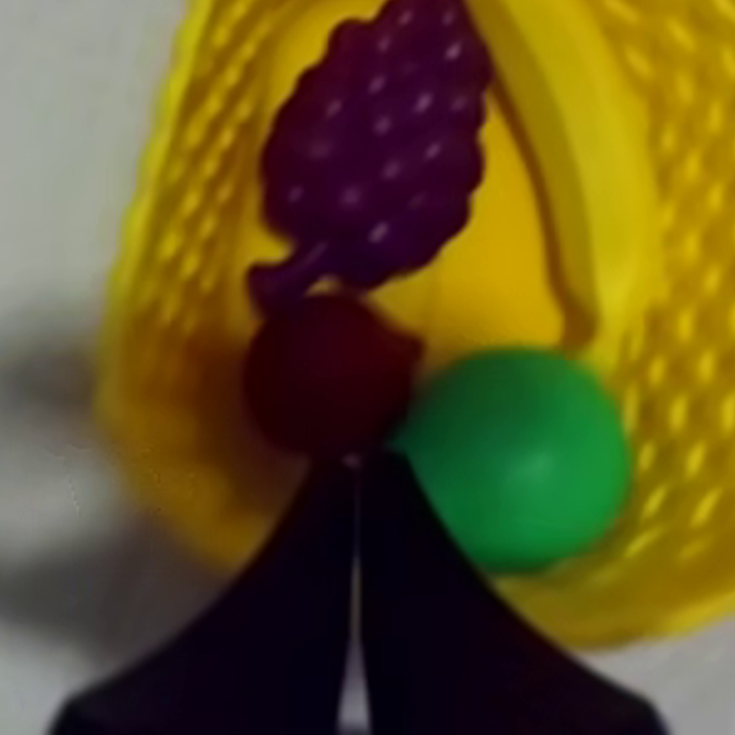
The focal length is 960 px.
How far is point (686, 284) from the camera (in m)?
0.290
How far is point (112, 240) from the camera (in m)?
0.284
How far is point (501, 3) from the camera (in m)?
0.286
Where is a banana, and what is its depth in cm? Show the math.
Position in the image: (570, 94)
Endpoints: (523, 137), (635, 98)
Apparent size = √((635 − 523)² + (137 − 98)²) = 119 px
Real size ≈ 3.9 cm
Distance from the camera = focal length × real size ÷ apparent size = 960 × 3.9 ÷ 119 = 31.5 cm
